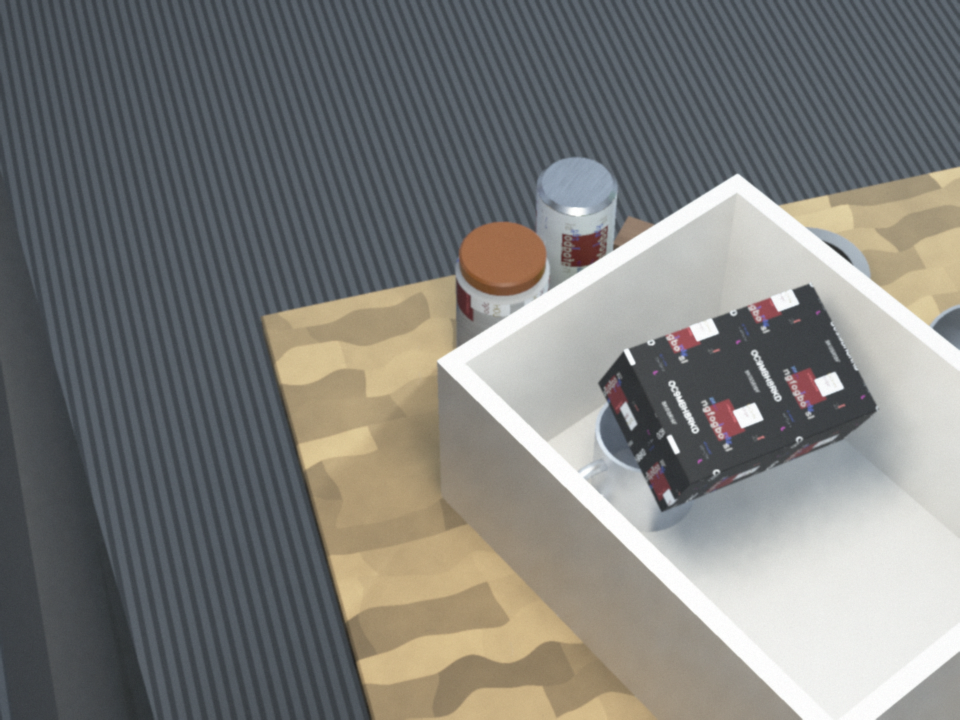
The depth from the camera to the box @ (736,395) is 1.3 m.
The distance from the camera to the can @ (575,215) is 1.5 m.
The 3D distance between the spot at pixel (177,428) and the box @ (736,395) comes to 1.2 m.
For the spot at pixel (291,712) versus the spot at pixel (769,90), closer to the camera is the spot at pixel (291,712).
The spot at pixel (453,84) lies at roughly 2.8 m from the camera.
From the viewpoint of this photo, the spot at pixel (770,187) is 2.7 m away.
